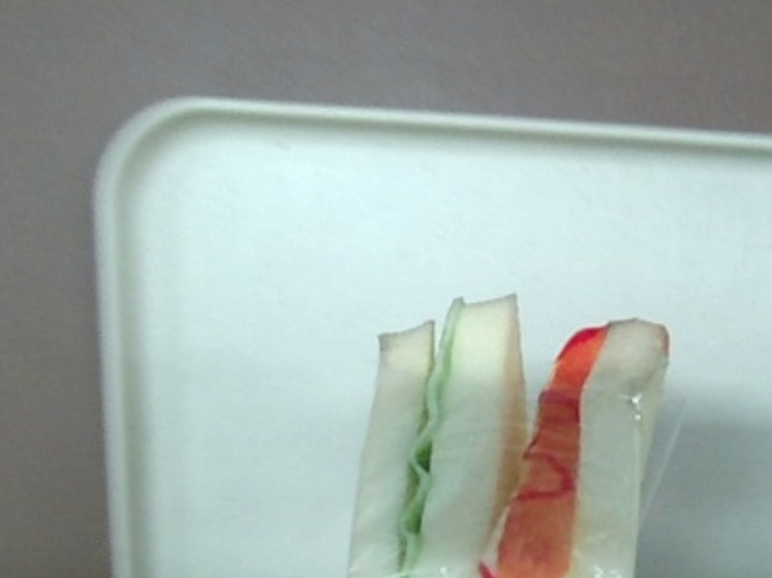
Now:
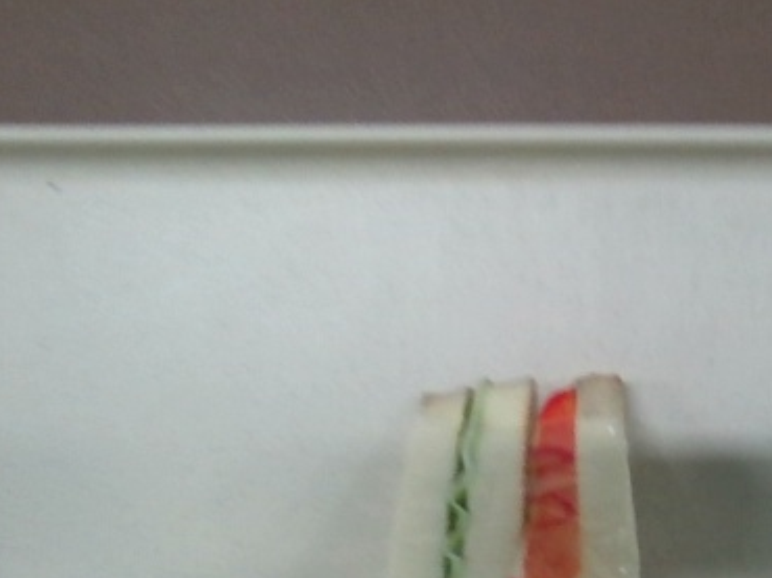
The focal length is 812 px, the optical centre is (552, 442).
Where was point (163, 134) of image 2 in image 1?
[371, 113]
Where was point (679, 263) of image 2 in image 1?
[737, 231]
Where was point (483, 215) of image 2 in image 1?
[600, 187]
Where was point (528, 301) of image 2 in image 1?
[629, 252]
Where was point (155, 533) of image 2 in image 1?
[345, 408]
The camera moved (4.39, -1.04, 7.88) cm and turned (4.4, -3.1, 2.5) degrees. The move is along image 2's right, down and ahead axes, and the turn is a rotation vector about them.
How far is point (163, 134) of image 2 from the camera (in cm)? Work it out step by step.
In image 1: (371, 113)
Lens distortion: small
Corrected for the turn = (371, 113) rotated by (-4.4, 3.1, -2.5) degrees = (409, 193)
Disparity in x = 409 - 163 = 246 px
Pixels from centre = 409 - 552 = -143 px
Depth = (focal length × move right - pixels from centre × move ahead) / disparity = (812 × 4.39 - (-143) × 7.88) / 246 = (3564.68 - (-1126.84)) / 246 = 4691.52 / 246 = 19.1 cm
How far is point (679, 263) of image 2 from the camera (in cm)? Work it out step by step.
In image 1: (737, 231)
Lens distortion: small
Corrected for the turn = (737, 231) rotated by (-4.4, 3.1, -2.5) degrees = (772, 285)
Disparity in x = 772 - 679 = 93 px
Pixels from centre = 772 - 552 = 220 px
Depth = (focal length × move right - pixels from centre × move ahead) / disparity = (812 × 4.39 - 220 × 7.88) / 93 = (3564.68 - 1733.6) / 93 = 1831.08 / 93 = 19.7 cm
